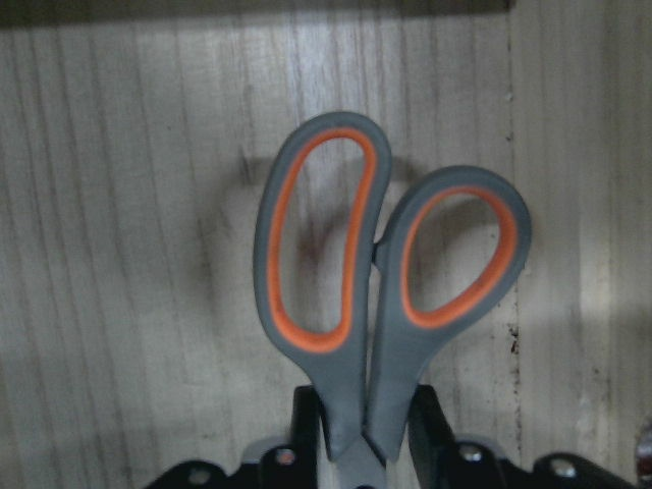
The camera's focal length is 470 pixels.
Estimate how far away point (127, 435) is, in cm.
16.8
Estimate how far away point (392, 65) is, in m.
0.157
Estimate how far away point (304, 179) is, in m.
0.160
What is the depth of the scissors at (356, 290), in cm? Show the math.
True span ~ 6.6 cm
Edges: (256, 227), (443, 345)
Apparent span = sqrt((443 - 256)**2 + (345 - 227)**2) = 221 px
Depth = focal length * true span / apparent span = 470 * 6.6 / 221 = 14.0 cm
